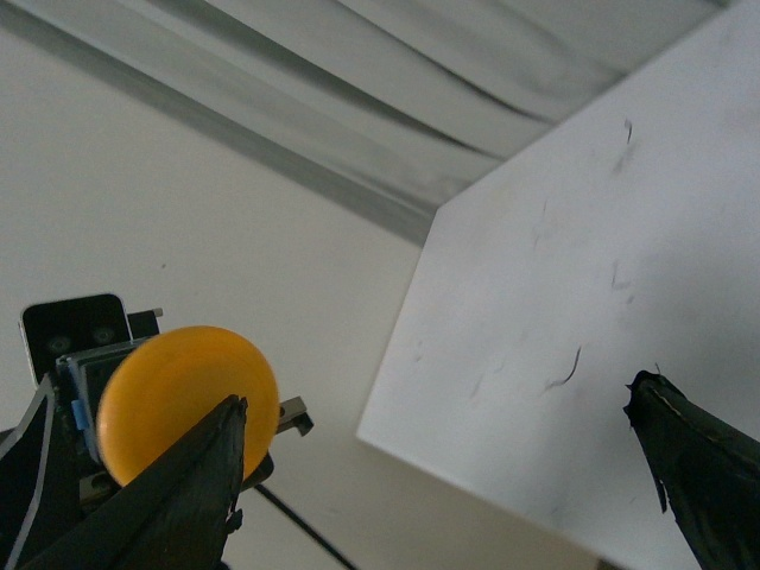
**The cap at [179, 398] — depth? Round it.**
10 centimetres

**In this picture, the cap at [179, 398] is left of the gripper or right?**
left

